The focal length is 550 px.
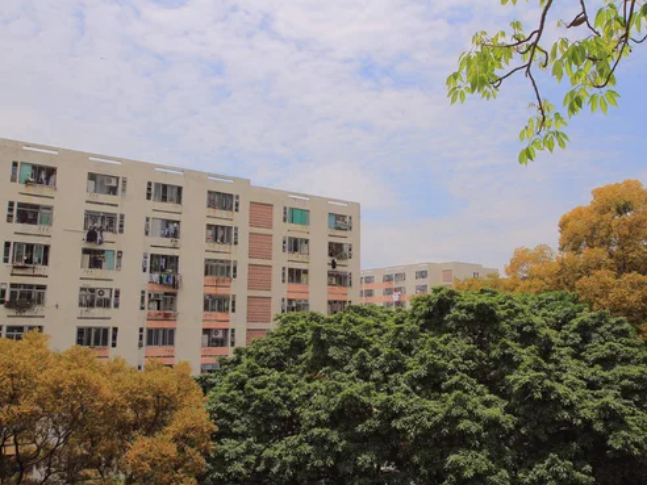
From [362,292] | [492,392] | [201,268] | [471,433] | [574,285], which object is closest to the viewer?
[471,433]

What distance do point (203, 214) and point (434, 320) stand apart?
16.2 metres

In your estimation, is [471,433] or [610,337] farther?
[610,337]

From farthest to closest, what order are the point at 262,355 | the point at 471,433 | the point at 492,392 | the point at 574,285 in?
the point at 574,285 > the point at 262,355 > the point at 492,392 > the point at 471,433

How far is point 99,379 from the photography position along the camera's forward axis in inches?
434

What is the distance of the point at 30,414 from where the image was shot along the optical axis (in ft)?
33.3

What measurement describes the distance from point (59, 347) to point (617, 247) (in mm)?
23619

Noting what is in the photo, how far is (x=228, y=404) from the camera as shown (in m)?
14.4

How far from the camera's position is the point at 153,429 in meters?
12.3

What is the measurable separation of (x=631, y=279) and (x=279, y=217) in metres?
17.4

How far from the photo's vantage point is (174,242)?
2689 centimetres

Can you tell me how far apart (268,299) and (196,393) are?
16.2 meters

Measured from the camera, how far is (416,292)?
60112 millimetres

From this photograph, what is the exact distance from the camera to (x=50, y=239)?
2376cm

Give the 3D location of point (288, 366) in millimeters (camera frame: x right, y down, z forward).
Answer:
(-1019, 3608, 16082)

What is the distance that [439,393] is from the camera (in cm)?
1274

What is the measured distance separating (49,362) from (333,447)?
6.25 meters

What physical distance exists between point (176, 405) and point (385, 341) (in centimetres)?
570

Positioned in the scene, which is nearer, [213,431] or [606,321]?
[213,431]

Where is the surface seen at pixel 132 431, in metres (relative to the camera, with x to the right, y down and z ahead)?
(-4.21, 4.16, 12.11)

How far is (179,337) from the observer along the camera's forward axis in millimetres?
26783

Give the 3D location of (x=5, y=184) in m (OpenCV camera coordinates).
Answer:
(-13.31, -2.42, 22.94)
